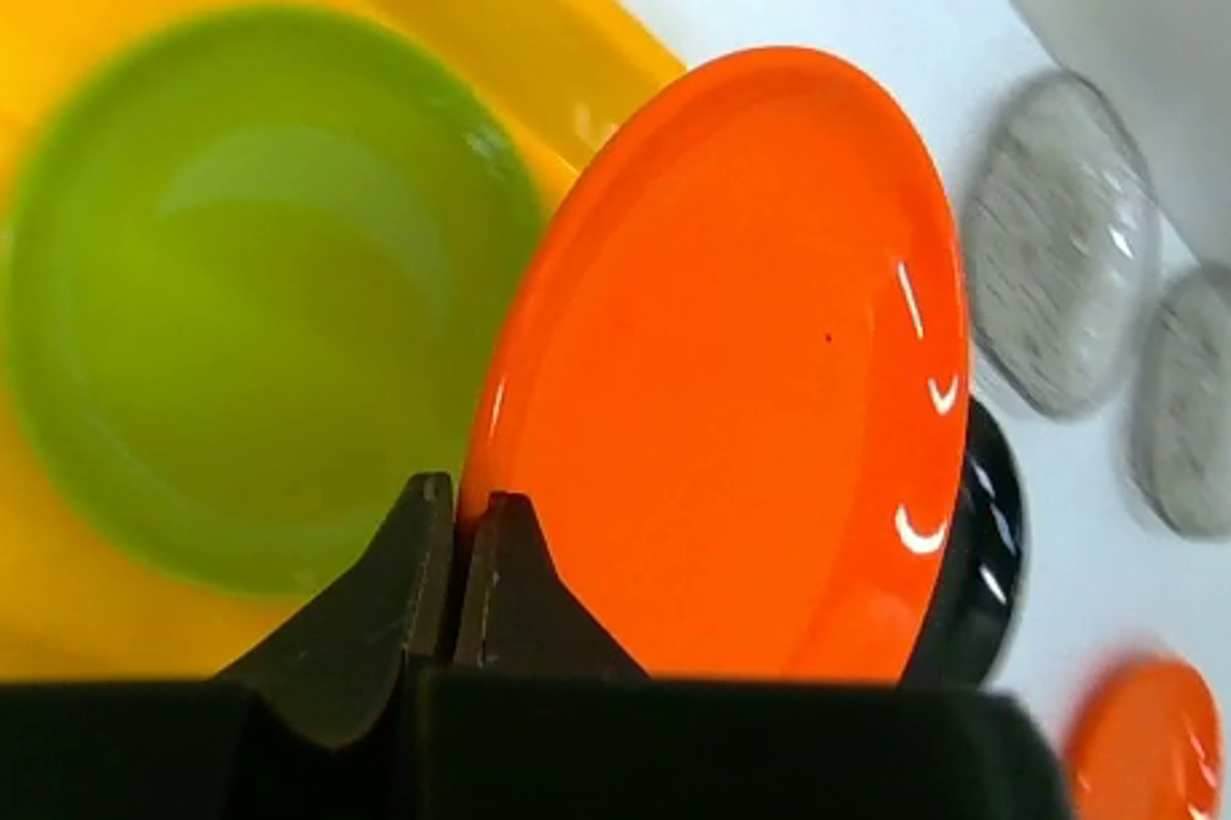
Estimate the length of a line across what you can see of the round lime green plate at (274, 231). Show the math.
Actual span: about 14.7 cm
Opposite edges: (158, 563), (344, 18)
Span in pixels = sqrt((344 - 158)^2 + (563 - 18)^2) = 576 px
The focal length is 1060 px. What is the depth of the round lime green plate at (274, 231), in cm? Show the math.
Distance = focal length * actual span / span in pixels = 1060 * 14.7 / 576 = 27.1 cm
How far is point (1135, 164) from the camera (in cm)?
50.2
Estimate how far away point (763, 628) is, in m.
0.215
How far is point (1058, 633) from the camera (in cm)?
50.9
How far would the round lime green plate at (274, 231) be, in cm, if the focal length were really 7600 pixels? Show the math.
Distance = focal length * actual span / span in pixels = 7600 * 14.7 / 576 = 194.0 cm
